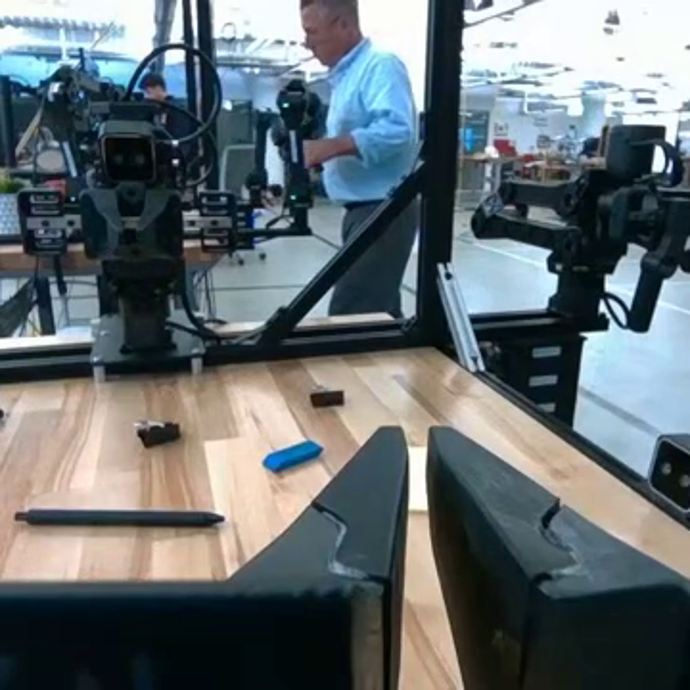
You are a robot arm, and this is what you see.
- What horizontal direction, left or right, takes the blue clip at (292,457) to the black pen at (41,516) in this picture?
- Left
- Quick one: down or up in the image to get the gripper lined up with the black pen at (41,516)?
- Down
